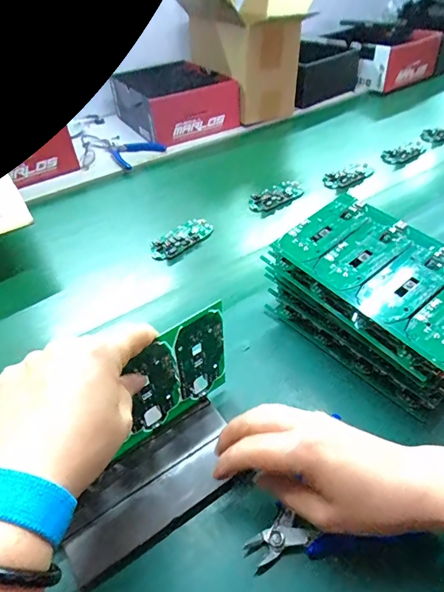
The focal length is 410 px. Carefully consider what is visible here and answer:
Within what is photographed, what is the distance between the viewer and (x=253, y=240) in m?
0.879

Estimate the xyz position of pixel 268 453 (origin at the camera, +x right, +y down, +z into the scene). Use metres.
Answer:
(0.029, 0.099, 0.255)

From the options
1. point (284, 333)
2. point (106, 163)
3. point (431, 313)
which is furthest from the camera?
point (106, 163)

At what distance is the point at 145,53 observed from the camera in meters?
0.954

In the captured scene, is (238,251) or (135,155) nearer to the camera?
(135,155)

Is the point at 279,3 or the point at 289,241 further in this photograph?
the point at 279,3

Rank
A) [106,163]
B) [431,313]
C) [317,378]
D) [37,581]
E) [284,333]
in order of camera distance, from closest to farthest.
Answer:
[37,581]
[431,313]
[317,378]
[284,333]
[106,163]

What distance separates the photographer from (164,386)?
32.2 cm

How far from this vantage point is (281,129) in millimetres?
845

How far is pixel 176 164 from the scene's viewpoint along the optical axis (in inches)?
29.33

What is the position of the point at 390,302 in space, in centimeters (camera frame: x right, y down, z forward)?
(14.0, 0.5, 33.9)

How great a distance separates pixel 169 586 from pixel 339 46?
1.009 meters

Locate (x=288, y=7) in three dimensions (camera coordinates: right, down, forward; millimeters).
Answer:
(123, -530, 754)

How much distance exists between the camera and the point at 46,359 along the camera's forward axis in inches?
8.93

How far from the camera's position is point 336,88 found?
96.8 cm

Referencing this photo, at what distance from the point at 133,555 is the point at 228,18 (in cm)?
76.8

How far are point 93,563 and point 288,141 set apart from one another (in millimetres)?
809

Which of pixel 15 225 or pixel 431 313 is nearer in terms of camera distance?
pixel 431 313

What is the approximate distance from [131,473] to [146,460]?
0.59 inches

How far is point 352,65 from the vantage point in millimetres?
896

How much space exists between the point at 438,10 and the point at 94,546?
122.4 centimetres

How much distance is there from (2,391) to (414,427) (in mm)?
323

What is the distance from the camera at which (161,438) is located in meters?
0.347
